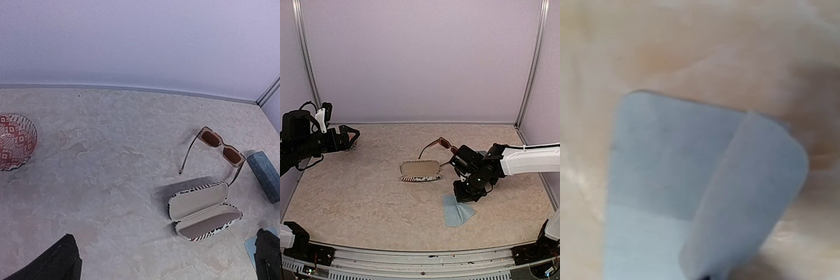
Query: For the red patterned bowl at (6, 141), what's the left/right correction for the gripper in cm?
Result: left: 31
